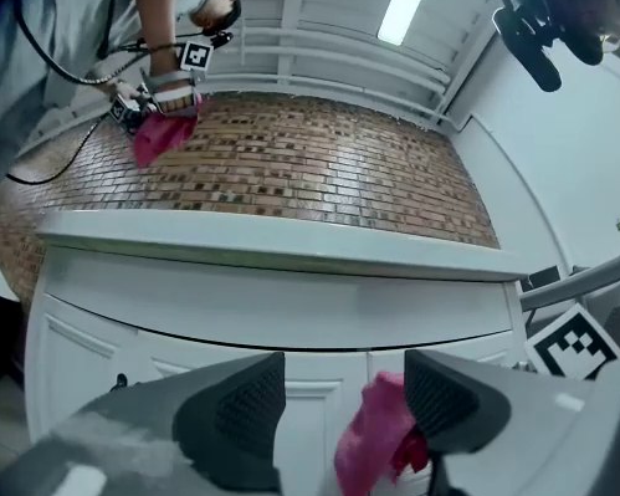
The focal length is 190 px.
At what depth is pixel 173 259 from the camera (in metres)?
0.225

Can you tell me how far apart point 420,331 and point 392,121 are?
5.817 feet

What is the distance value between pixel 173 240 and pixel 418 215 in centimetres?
102.7

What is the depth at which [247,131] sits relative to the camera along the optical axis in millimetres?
1128

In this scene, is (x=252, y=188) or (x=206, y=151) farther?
(x=206, y=151)

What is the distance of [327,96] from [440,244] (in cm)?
184.9

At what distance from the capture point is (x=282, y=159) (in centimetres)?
101.0

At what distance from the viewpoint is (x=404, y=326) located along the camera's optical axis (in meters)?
0.208

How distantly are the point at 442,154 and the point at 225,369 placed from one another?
1.806 metres

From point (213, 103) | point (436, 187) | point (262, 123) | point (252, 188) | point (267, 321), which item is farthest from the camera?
point (213, 103)

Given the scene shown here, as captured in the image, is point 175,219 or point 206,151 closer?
point 175,219

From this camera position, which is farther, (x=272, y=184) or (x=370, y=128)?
(x=370, y=128)

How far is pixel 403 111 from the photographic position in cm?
148.3

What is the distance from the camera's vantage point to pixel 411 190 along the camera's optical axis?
97.8 centimetres

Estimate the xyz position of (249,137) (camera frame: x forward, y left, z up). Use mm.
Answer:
(1099, 403, 700)

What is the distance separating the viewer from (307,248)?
8.02 inches

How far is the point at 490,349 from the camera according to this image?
7.33 inches

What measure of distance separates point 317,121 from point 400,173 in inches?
28.17

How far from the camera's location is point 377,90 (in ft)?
4.956

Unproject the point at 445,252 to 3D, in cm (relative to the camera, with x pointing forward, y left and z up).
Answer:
(21.7, -18.5, -0.6)

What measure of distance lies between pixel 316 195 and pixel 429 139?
1.274m

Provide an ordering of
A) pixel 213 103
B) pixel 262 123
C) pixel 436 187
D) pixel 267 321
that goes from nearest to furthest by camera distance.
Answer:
pixel 267 321 → pixel 436 187 → pixel 262 123 → pixel 213 103

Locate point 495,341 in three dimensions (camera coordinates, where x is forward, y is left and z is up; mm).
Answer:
(191, -289, -151)
